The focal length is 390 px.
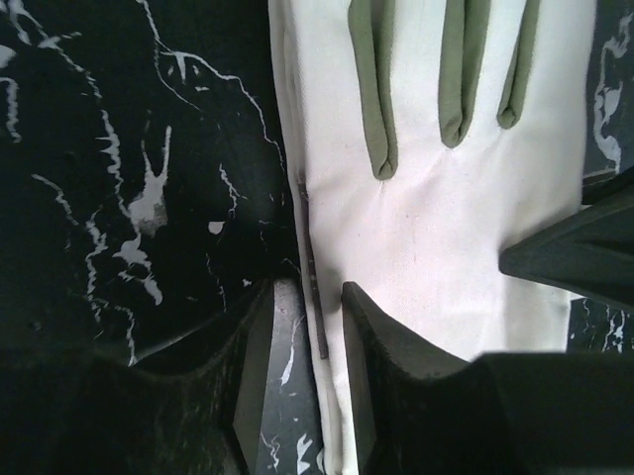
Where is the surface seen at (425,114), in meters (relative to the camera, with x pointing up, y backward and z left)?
(0.051, -0.156, -0.047)

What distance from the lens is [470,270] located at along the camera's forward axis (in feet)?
0.634

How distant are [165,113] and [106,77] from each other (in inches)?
0.80

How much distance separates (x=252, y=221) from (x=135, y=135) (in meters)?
0.051

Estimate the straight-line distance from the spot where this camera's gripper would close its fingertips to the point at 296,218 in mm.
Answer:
29

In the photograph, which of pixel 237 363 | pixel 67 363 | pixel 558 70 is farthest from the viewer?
pixel 558 70

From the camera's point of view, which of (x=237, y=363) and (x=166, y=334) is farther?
(x=166, y=334)

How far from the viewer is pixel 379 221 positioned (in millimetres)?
164

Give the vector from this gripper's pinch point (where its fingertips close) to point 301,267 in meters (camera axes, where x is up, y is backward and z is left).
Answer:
(0.007, -0.015, 0.003)

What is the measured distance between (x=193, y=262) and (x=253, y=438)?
2.80 inches

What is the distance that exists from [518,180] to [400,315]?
8.5 cm

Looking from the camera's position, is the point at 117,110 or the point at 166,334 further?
the point at 166,334

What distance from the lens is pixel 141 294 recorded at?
0.143 meters

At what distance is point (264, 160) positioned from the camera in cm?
15.0

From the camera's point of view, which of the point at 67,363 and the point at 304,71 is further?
the point at 304,71

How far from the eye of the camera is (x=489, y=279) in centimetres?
20.0

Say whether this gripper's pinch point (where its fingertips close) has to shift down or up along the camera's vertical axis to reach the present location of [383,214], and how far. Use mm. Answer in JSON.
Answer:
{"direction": "up", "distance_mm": 30}

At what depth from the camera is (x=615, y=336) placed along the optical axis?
0.917 feet

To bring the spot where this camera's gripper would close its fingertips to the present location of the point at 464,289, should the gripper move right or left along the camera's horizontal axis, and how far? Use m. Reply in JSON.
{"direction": "right", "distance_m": 0.079}

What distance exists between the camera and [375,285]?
0.566 feet

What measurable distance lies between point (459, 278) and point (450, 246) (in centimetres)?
1.9

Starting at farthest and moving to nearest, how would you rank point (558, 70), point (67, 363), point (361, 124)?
point (558, 70) > point (361, 124) > point (67, 363)

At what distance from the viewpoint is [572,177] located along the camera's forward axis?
180 mm

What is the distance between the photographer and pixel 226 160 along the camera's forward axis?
144mm

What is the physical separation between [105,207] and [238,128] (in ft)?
0.178

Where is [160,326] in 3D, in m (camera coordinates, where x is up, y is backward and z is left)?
(-0.033, -0.148, 0.057)

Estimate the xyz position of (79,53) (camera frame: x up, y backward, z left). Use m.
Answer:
(0.058, -0.120, 0.072)
